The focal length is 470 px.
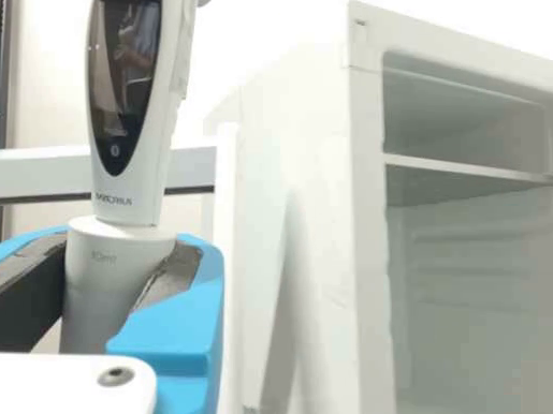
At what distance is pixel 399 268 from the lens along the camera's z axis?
2.355 ft

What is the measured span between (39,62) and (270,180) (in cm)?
129.0

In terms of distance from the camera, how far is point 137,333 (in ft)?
0.265

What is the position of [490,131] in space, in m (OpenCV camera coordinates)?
(0.266, -0.095, 0.593)

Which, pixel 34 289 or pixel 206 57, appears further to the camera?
pixel 206 57

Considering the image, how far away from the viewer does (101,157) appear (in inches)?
4.50

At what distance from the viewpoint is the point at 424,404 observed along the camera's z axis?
622mm

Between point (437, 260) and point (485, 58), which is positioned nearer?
point (485, 58)

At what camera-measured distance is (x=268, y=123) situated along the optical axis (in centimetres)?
48.5

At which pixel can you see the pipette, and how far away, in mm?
(150, 88), 110 mm

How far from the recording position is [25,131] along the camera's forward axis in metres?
1.413

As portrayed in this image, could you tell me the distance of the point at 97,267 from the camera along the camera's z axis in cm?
11.3

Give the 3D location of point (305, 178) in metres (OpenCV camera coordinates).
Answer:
(0.026, -0.026, 0.420)

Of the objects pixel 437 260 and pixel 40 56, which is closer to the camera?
pixel 437 260

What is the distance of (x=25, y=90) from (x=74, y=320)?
5.133ft

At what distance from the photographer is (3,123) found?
1.422 metres

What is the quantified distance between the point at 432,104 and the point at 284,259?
23.8 cm
